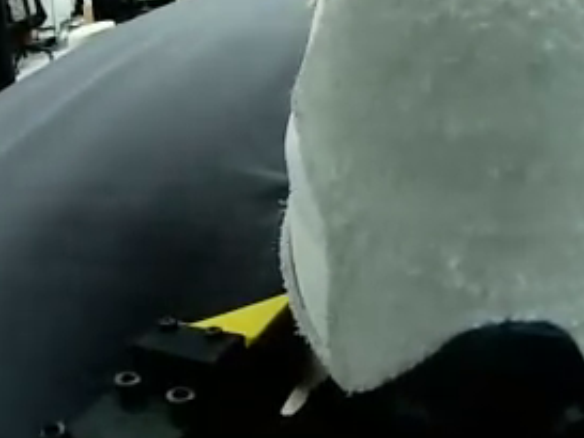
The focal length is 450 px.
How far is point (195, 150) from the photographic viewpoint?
0.812 ft

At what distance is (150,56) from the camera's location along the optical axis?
16.39 inches

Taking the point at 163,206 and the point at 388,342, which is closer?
the point at 388,342

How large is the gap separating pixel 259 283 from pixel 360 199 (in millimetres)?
101

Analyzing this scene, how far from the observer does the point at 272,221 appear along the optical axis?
0.189m

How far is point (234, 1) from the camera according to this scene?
2.167 ft

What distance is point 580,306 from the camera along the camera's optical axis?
58mm

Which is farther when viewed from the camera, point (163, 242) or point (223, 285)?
point (163, 242)

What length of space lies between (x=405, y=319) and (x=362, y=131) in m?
0.029

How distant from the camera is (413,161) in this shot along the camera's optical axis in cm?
6.0

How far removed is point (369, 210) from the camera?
0.066m

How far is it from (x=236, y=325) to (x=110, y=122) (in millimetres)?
238

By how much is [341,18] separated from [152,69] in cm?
36.5

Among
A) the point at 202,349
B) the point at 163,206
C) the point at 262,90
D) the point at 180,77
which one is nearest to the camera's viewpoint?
the point at 202,349

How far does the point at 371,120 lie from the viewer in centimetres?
6.1

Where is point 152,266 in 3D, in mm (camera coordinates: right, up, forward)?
(-57, -20, 174)

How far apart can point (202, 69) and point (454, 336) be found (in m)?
0.348

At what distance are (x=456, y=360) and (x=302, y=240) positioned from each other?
1.26 inches

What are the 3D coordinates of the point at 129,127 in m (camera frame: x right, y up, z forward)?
(-0.111, 0.053, 0.281)

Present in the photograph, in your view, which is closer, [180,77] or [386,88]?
[386,88]

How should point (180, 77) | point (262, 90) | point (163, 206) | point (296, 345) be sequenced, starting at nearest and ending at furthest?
1. point (296, 345)
2. point (163, 206)
3. point (262, 90)
4. point (180, 77)

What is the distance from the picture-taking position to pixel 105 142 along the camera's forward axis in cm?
26.6

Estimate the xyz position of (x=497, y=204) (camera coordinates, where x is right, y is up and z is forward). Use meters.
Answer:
(0.028, 0.002, 0.056)
